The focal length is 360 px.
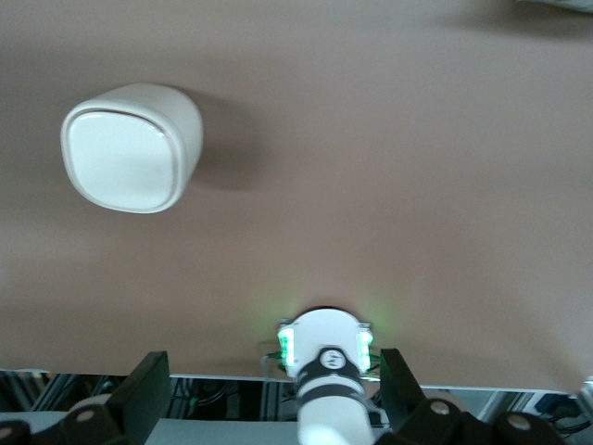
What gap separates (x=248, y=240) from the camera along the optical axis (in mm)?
626

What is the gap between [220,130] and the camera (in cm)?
52.1

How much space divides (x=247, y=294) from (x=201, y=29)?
45.5 centimetres

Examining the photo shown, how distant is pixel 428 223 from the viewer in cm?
61.0

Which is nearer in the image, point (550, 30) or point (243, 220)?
point (550, 30)

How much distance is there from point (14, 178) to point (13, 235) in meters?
0.12

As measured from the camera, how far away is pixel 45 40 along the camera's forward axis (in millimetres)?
455

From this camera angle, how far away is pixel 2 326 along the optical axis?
2.406 ft

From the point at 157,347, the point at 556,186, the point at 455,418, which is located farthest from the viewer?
the point at 157,347

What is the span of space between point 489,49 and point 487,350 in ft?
2.08

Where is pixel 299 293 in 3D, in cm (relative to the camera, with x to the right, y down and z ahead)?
(-0.2, 13.6, 69.2)

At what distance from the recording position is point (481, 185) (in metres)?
0.57

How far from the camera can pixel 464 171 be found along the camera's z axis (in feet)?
1.83

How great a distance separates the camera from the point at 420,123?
1.699 ft

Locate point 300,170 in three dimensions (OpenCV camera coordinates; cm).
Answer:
(0.0, -8.2, 55.5)

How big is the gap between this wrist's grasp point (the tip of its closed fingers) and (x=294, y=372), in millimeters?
559

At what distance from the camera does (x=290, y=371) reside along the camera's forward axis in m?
0.68

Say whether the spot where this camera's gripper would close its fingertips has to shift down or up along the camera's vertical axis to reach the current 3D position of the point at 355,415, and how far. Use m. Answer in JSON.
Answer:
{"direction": "down", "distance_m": 0.240}

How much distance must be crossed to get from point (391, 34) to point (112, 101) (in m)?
0.34

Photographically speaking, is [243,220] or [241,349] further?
[241,349]

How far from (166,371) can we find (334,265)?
20.88 inches

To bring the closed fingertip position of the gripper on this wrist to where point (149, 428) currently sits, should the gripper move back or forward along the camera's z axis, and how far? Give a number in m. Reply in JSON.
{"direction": "back", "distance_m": 0.036}

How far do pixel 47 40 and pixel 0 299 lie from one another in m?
0.52

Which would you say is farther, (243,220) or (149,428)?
(243,220)

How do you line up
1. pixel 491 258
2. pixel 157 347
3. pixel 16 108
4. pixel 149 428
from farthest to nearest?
1. pixel 157 347
2. pixel 491 258
3. pixel 16 108
4. pixel 149 428

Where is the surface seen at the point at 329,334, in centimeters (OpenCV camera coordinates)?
(5.4, 20.8, 66.6)

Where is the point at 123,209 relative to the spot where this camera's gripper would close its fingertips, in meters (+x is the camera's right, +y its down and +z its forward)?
(-0.206, -0.071, 0.279)
